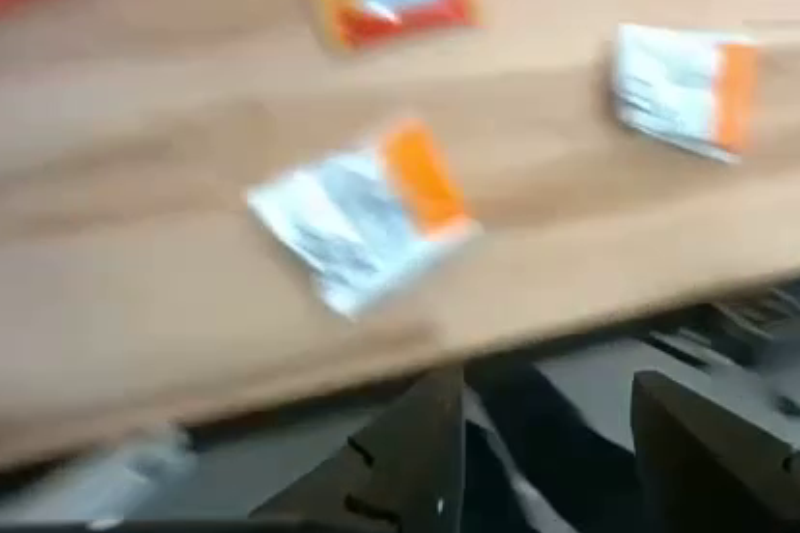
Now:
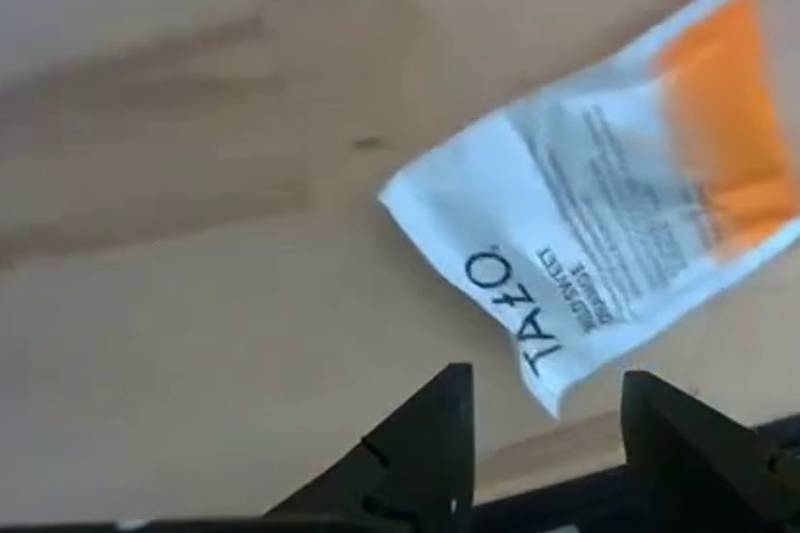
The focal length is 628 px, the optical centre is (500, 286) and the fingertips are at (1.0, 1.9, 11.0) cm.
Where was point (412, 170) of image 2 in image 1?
[264, 191]
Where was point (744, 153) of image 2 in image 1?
[432, 189]
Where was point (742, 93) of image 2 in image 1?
[424, 161]
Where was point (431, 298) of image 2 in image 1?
[273, 257]
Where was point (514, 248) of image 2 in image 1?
[318, 231]
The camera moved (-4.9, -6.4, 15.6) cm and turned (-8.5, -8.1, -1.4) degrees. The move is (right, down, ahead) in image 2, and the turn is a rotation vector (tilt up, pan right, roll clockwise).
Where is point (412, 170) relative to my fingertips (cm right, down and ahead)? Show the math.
Same point in image 1: (264, 191)
Lens distortion: small
Without the rotation = (264, 191) rotated by (8.5, 8.1, 1.4) degrees = (358, 94)
Parallax in y = 94 - 170 = -76 px
Pixels from centre = 94 - 286 = -192 px
Depth = (focal length × move down - pixels from centre × move ahead) / parallax = (628 × (-6.4) - (-192) × 15.6) / (-76) = (-4019.2 - (-2995.2)) / (-76) = -1024 / (-76) = 13.5 cm
Right of the camera = (x - centre x) × depth / focal length = (412 - 500) × 13.5 / 628 = -1.9 cm
Down from the camera = (y - centre y) × depth / focal length = (170 - 286) × 13.5 / 628 = -2.5 cm
From the fingertips = (right, down, depth) - fingertips = (-1.9, -2.5, 13.5) - (1.0, 1.9, 11.0) = (-2.9, -4.4, 2.5) cm
Between the fingers? no
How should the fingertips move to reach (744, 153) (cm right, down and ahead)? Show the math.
Same point in image 1: (432, 189)
Lens distortion: small
Without the rotation = (432, 189) rotated by (8.5, 8.1, 1.4) degrees = (524, 91)
Parallax in x = 524 - 744 = -220 px
Pixels from centre = 524 - 500 = 24 px
Depth = (focal length × move right - pixels from centre × move ahead) / parallax = (628 × (-4.9) - 24 × 15.6) / (-220) = (-3077.2 - 374.4) / (-220) = -3451.6 / (-220) = 15.7 cm
Right of the camera = (x - centre x) × depth / focal length = (744 - 500) × 15.7 / 628 = 6.1 cm
Down from the camera = (y - centre y) × depth / focal length = (153 - 286) × 15.7 / 628 = -3.3 cm
From the fingertips = (right, down, depth) - fingertips = (6.1, -3.3, 15.7) - (1.0, 1.9, 11.0) = (5.1, -5.2, 4.7) cm
Between the fingers? no
